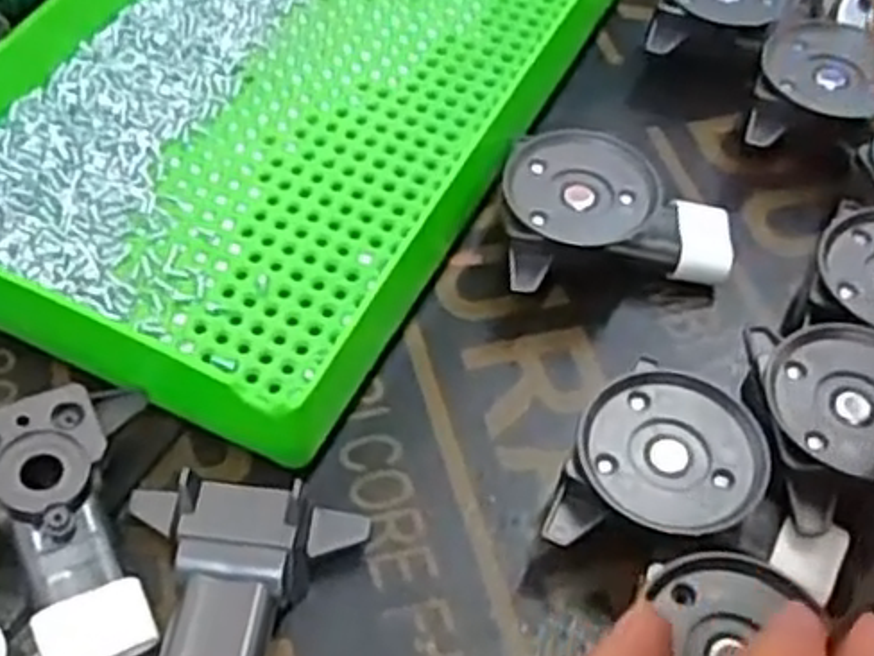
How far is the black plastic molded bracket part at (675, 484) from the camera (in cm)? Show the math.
Endpoints: (559, 474), (849, 536)
Real span ≈ 7.1 cm
Span in the image = √((849 - 559)² + (536 - 474)²) = 297 px
Focal length ≈ 1060 px
Distance = focal length × real span / span in the image = 1060 × 7.1 / 297 = 25.3 cm
